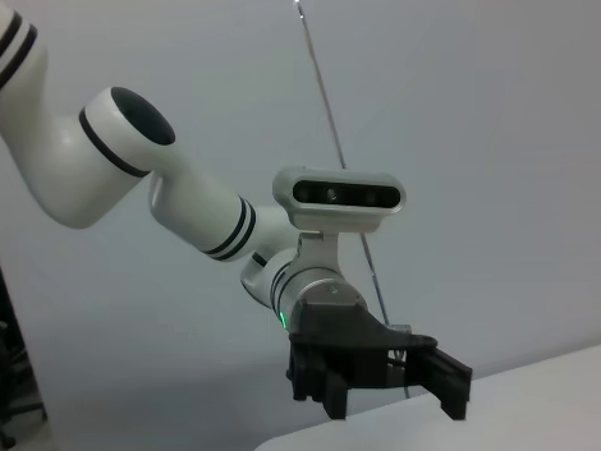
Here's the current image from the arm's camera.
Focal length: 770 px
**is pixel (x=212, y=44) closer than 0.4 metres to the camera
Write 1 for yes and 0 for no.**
0

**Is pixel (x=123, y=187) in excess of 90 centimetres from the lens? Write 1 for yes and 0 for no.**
0

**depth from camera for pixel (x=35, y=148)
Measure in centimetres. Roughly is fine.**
Approx. 51 centimetres

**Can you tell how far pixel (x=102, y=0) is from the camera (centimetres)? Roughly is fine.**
Approx. 84 centimetres

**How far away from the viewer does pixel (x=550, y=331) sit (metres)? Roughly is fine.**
Approx. 0.92 metres

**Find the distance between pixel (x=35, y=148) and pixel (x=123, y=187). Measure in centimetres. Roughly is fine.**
Approx. 6 centimetres

